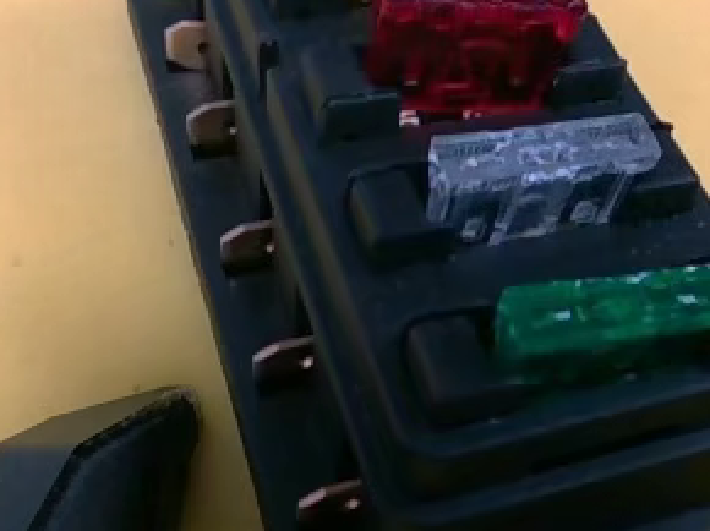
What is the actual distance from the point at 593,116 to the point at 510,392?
0.035m

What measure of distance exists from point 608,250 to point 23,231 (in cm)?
7.2

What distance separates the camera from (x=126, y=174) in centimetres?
12.9

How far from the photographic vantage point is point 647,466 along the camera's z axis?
80mm

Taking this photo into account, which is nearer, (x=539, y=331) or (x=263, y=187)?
(x=539, y=331)

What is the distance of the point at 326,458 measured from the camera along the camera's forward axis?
8.9cm

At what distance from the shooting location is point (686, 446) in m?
0.081

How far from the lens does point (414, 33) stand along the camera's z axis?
0.095m

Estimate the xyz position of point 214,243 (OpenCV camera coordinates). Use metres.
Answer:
(-0.015, -0.002, 0.109)

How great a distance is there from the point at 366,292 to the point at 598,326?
2.0 cm

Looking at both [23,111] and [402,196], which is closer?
[402,196]

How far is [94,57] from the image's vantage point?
0.467ft

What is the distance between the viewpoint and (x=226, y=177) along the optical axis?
116mm

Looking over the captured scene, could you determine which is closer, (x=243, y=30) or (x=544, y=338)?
(x=544, y=338)

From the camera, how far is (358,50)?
0.327 feet

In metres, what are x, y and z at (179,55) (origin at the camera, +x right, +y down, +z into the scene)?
(-0.022, -0.026, 0.126)

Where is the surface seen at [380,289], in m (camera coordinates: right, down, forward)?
(0.002, 0.002, 0.083)

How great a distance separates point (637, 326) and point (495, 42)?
0.035m

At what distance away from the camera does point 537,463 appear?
79 mm

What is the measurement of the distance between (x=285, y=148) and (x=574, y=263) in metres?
0.032

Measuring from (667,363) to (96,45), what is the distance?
98 mm
